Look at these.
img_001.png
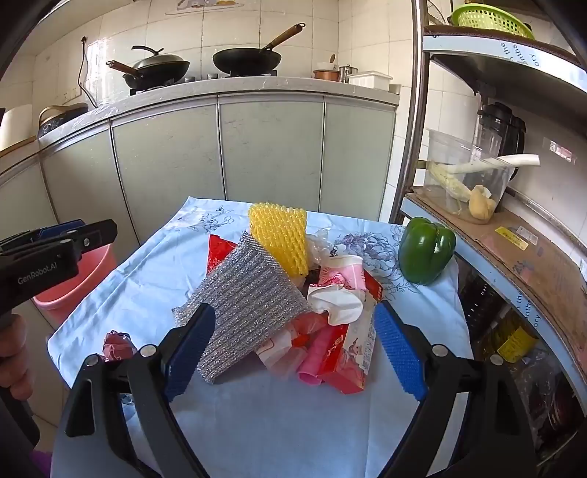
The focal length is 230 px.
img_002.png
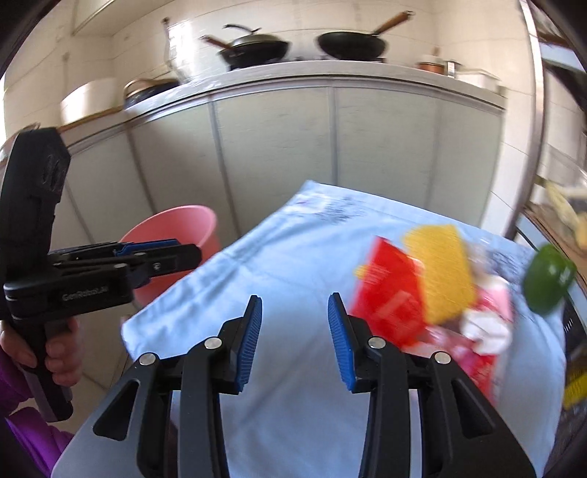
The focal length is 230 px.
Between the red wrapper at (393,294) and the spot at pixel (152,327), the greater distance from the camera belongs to the spot at pixel (152,327).
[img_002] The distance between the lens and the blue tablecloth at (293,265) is 287 millimeters.
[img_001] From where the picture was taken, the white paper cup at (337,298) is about 191 millimeters away.
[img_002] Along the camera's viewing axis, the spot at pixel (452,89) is 505 millimeters out.
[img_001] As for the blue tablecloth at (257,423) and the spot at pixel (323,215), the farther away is the spot at pixel (323,215).
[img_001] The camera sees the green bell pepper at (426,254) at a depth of 251 millimeters.
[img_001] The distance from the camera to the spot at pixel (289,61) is 1020 millimeters.
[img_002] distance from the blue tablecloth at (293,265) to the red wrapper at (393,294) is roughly 146 millimeters
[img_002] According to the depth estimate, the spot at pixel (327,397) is 153 millimeters from the camera.
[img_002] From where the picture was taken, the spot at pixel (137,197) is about 743 millimeters away.
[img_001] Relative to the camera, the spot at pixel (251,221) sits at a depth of 224 millimeters.
